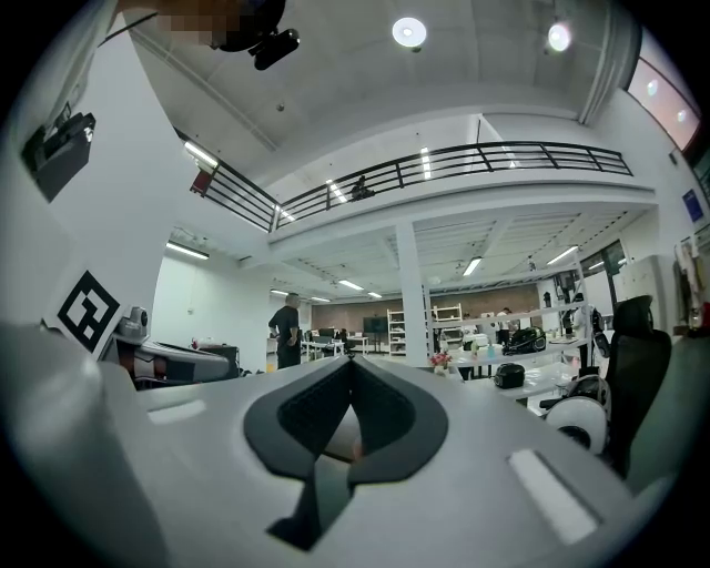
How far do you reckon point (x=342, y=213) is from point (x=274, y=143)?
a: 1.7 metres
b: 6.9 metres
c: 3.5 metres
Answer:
c: 3.5 metres
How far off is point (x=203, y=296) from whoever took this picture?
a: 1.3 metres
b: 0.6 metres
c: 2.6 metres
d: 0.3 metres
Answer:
c: 2.6 metres
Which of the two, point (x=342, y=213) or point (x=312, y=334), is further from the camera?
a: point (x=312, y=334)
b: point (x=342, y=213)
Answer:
a: point (x=312, y=334)
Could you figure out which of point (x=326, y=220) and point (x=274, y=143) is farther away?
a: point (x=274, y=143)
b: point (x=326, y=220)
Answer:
a: point (x=274, y=143)
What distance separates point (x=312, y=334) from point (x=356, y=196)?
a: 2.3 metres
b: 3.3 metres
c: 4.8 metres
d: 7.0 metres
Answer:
c: 4.8 metres
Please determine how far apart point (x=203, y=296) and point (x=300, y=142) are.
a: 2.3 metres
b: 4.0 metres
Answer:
b: 4.0 metres
